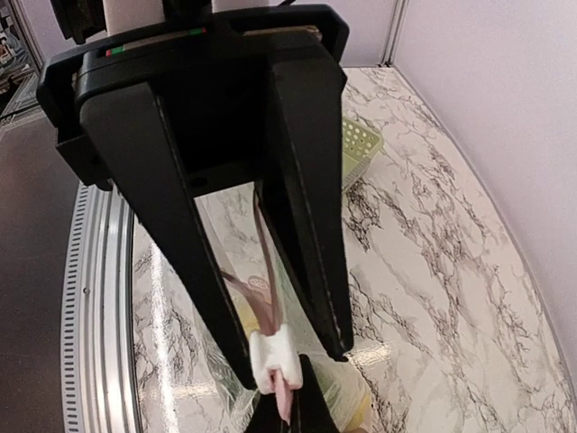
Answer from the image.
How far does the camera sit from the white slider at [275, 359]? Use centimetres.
7.9 cm
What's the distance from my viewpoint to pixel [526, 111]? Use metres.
0.443 m
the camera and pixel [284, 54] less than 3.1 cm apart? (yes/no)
no
